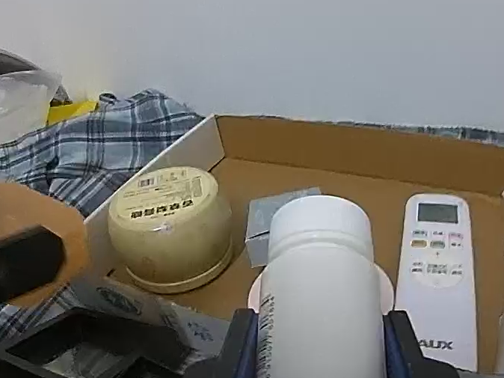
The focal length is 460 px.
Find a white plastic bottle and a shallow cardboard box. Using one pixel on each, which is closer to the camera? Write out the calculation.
White plastic bottle: pixel (322, 375), depth ≈ 9.4 cm
Shallow cardboard box: pixel (376, 168), depth ≈ 33.1 cm
Compare the depths: 9.4 < 33.1
Closer to the camera: white plastic bottle
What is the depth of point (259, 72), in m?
0.430
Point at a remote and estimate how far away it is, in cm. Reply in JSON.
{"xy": [434, 290], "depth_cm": 22.1}
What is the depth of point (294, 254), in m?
0.115
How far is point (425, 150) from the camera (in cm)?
31.0
